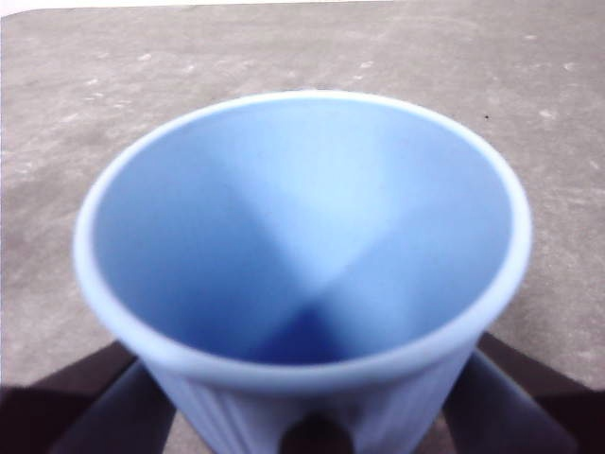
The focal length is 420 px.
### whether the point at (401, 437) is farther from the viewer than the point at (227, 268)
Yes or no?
no

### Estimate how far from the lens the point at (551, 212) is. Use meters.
0.222 m

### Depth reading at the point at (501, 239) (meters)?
0.071 m

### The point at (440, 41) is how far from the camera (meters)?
0.419 m

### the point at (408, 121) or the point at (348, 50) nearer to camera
the point at (408, 121)

